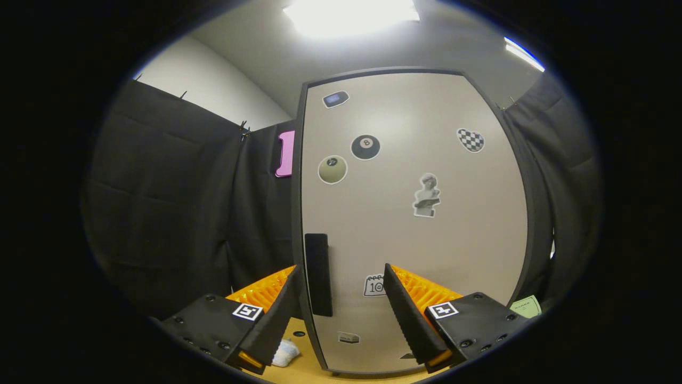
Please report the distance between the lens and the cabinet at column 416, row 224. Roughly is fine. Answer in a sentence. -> The camera is 20 cm from the cabinet at column 416, row 224.
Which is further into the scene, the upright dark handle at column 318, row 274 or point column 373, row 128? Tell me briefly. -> Point column 373, row 128, by depth.
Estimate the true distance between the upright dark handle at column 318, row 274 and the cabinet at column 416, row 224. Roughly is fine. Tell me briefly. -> About 14 cm.
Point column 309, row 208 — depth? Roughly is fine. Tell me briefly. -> Around 25 cm.
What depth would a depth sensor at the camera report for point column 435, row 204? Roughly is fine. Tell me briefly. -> 20 cm.
